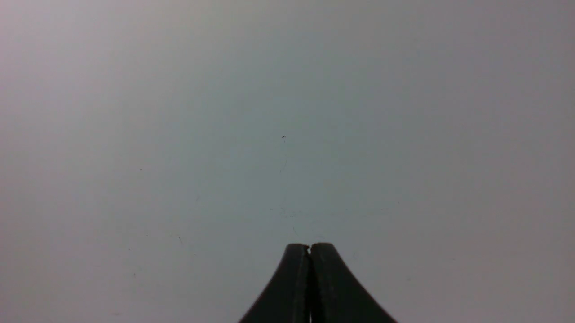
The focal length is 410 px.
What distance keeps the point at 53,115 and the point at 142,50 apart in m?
0.199

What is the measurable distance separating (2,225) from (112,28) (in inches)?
17.15

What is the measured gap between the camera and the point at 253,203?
61.9 centimetres

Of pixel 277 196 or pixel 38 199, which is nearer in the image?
pixel 277 196

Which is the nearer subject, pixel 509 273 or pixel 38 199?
pixel 509 273

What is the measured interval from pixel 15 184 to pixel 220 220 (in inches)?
15.23

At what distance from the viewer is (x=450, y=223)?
22.01 inches

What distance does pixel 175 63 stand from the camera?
1.955 feet

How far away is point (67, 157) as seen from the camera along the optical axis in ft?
2.223

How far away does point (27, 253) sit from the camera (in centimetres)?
75.0

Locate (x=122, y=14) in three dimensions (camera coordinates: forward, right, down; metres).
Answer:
(0.600, -0.255, -0.227)

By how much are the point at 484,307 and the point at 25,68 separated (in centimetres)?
78.9

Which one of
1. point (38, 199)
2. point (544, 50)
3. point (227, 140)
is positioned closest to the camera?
point (544, 50)

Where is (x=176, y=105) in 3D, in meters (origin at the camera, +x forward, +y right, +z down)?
(0.608, -0.178, -0.095)

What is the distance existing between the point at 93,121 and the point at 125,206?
145 millimetres

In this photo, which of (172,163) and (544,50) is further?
(172,163)

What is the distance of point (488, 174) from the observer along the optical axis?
53.6cm

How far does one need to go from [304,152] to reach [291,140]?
0.084 feet

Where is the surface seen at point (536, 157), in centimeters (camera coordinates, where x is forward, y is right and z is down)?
(52.1, 30.5, -1.4)

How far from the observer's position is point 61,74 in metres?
0.643

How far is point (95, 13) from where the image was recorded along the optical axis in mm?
611

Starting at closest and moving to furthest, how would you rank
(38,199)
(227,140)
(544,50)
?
(544,50), (227,140), (38,199)

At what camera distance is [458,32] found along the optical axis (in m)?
0.512
